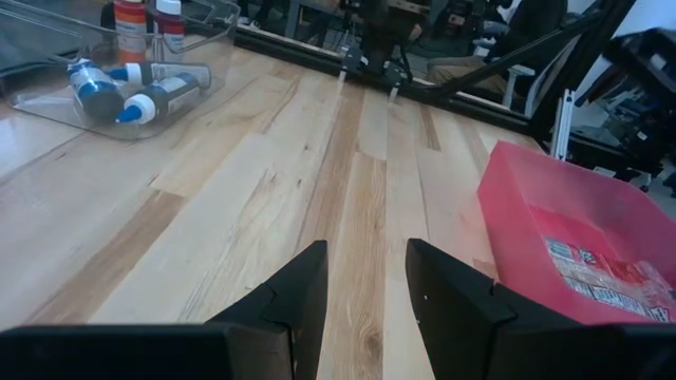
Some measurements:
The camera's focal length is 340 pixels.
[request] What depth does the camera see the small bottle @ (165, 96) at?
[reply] Approx. 363 mm.
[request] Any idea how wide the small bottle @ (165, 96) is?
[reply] Approx. 35 mm.
